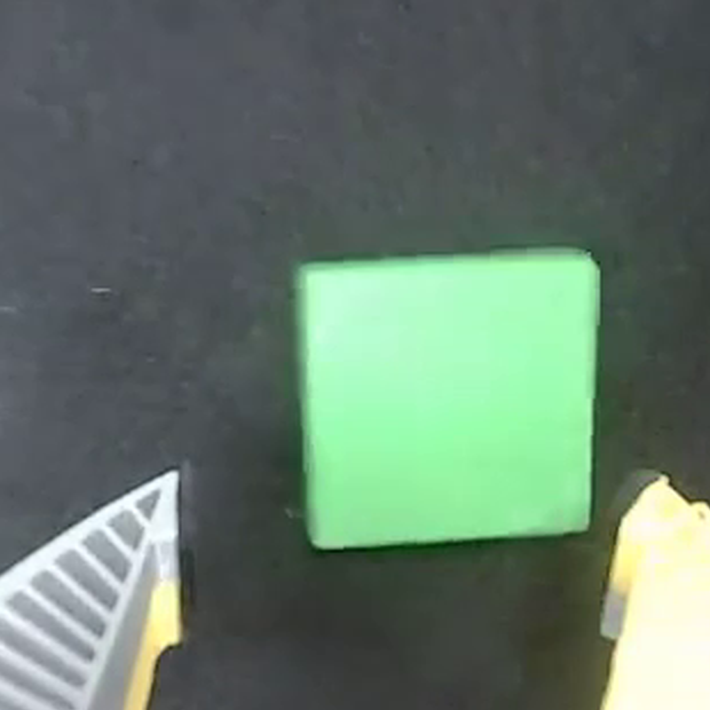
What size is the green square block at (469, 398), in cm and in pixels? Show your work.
True span ≈ 3.8 cm
Opposite edges: (300, 406), (593, 393)
Span in pixels = √((593 − 300)² + (406 − 393)²) = 293 px
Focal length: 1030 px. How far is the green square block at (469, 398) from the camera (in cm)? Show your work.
Distance from the camera = focal length × true span ÷ span in pixels = 1030 × 3.8 ÷ 293 = 13.4 cm
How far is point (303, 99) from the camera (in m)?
0.136
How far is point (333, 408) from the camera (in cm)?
13.4
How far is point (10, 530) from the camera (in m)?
0.144
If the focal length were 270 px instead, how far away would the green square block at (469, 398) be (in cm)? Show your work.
Distance from the camera = focal length × true span ÷ span in pixels = 270 × 3.8 ÷ 293 = 3.5 cm
